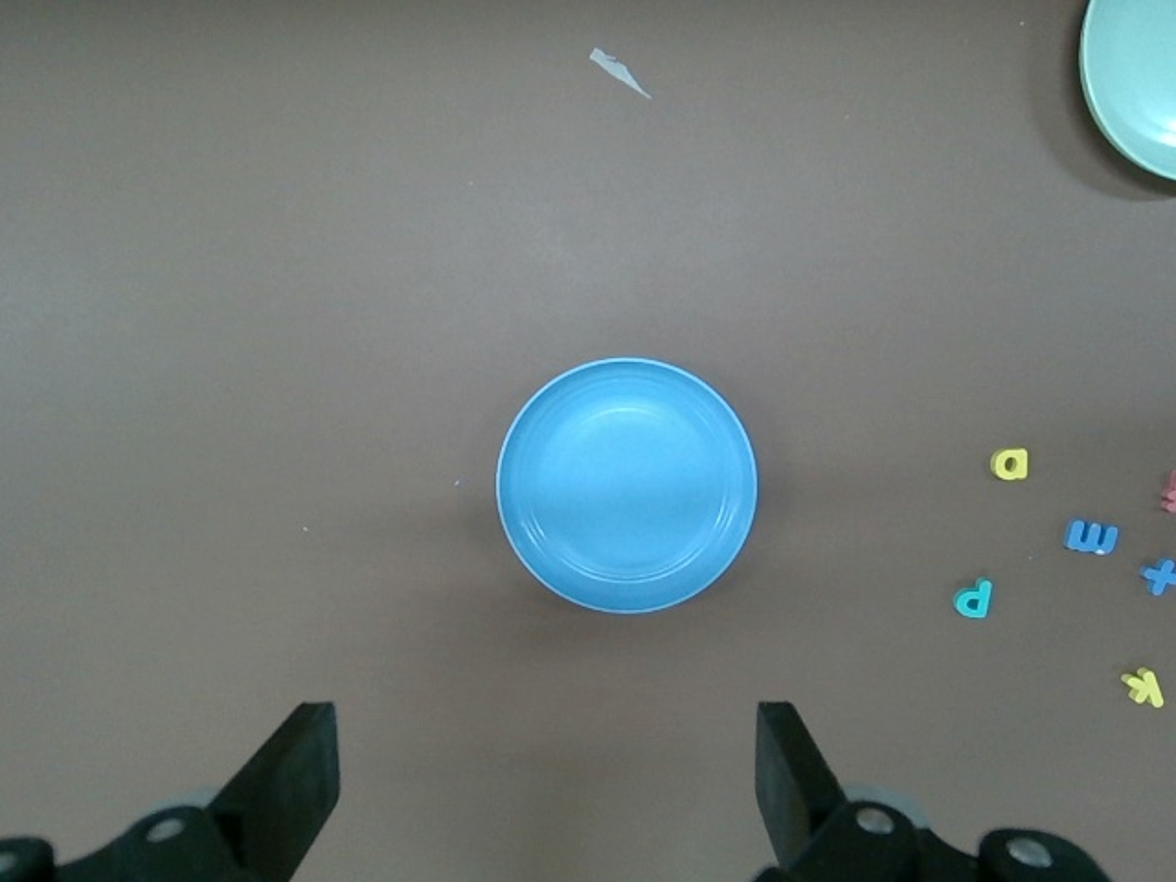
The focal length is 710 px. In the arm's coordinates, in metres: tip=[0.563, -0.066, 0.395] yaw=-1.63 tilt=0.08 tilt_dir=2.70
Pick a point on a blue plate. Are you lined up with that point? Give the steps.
Blue plate: at (627, 463)
Where the gripper would land: (596, 446)
Offset right in the image ≈ 0.024 m
Offset up in the image ≈ -0.014 m
Image right, in the arm's axes = (cos(yaw), sin(yaw)) = (cos(-1.63), sin(-1.63)) = (-0.059, -0.998)
Image up, in the arm's axes = (-sin(yaw), cos(yaw)) = (0.998, -0.059)
Move = offset right × image right + offset up × image up = 0.024 × (-0.059, -0.998) + (-0.014) × (0.998, -0.059) = (-0.015, -0.023) m
New position = tip + move = (0.563, -0.066) + (-0.015, -0.023) = (0.548, -0.089) m
Distance to move = √((-0.015)² + (-0.023)²) = 0.027 m
Lined up (within 0.02 m)? 0.027 ≥ 0.02, so no
